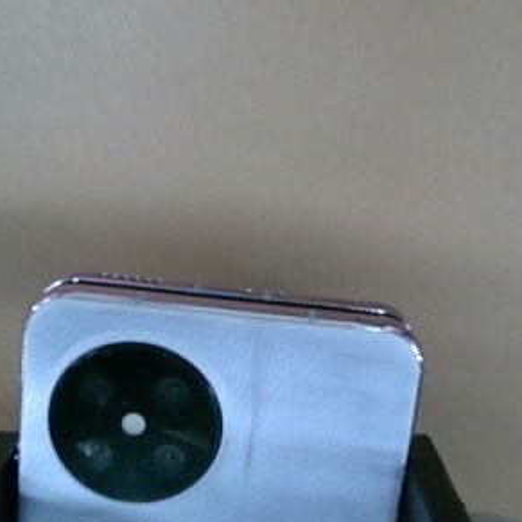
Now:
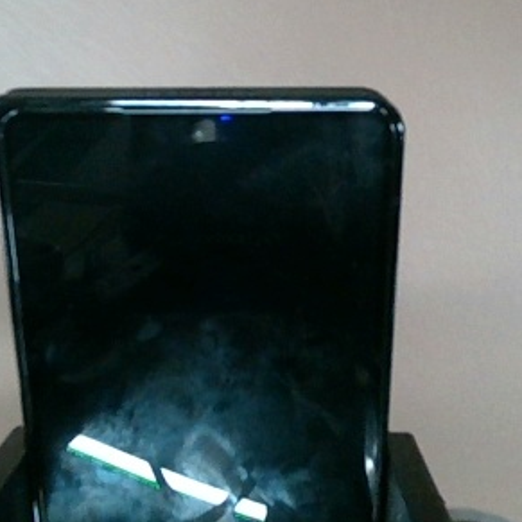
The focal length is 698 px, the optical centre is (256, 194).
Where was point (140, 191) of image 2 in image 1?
moved
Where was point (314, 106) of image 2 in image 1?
moved
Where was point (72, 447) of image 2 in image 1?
moved
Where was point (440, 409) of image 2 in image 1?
[442, 256]
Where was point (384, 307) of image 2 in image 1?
moved
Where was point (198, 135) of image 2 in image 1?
moved
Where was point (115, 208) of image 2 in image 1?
moved
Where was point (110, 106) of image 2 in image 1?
moved
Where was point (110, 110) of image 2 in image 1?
moved
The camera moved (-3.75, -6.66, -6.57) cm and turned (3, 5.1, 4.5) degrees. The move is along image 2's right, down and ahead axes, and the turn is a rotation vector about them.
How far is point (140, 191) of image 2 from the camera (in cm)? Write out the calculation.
Same point in image 1: it moved, so can't triangulate
Estimated depth ≈ 11.9 cm
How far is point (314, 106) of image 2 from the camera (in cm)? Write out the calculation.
Same point in image 1: it moved, so can't triangulate
Estimated depth ≈ 11.6 cm
